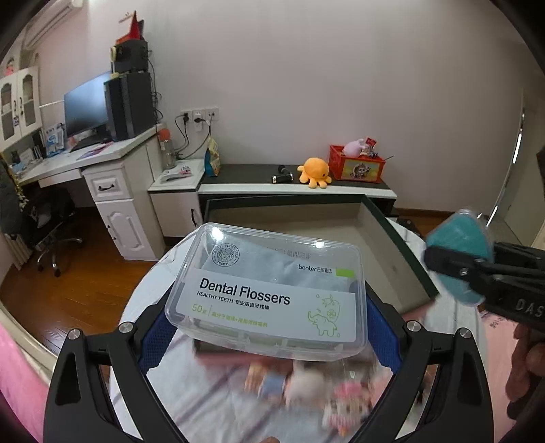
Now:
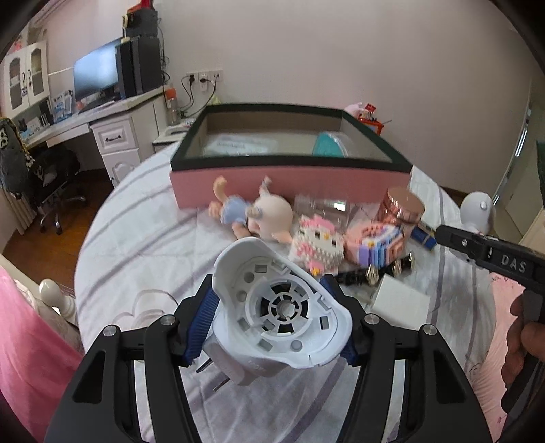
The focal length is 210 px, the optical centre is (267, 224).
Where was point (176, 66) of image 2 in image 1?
[168, 103]
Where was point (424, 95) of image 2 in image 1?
[423, 123]
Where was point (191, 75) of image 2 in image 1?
[185, 114]
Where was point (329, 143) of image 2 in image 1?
hidden
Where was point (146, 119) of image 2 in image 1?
[140, 164]
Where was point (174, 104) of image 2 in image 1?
[169, 146]
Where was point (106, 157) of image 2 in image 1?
[100, 205]
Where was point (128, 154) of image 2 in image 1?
[122, 203]
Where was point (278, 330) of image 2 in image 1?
out of view
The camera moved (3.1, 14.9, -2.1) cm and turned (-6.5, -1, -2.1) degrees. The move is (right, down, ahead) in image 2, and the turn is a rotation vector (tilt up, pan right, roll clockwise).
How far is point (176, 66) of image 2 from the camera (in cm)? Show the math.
Match in image 1: (168, 103)
Lens distortion: too large to triangulate
Depth by eye ≈ 101.4 cm
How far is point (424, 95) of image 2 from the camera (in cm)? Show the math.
Match in image 1: (423, 123)
Lens distortion: too large to triangulate
Depth by eye ≈ 105.8 cm
